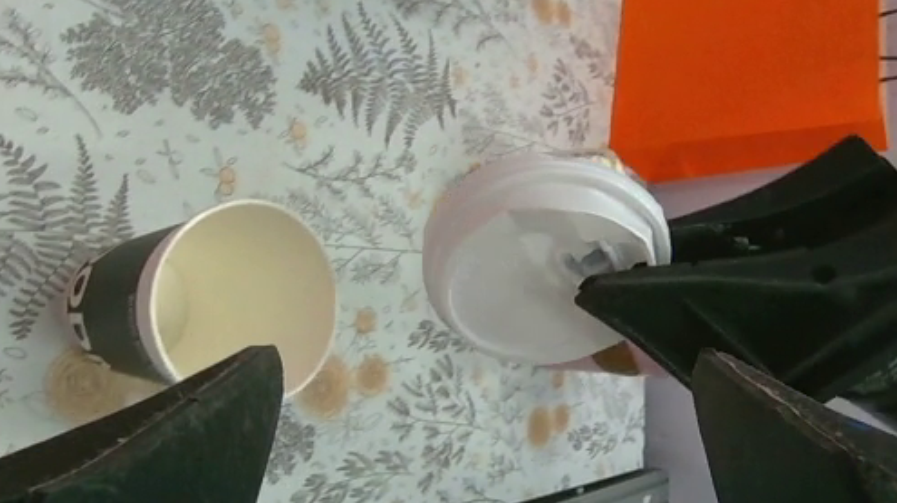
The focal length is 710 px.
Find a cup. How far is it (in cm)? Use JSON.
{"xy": [232, 279], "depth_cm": 35.6}
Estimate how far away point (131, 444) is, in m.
0.091
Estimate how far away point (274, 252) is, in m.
0.329
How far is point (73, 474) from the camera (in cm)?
7.9
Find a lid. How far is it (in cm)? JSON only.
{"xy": [531, 225], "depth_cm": 23.1}
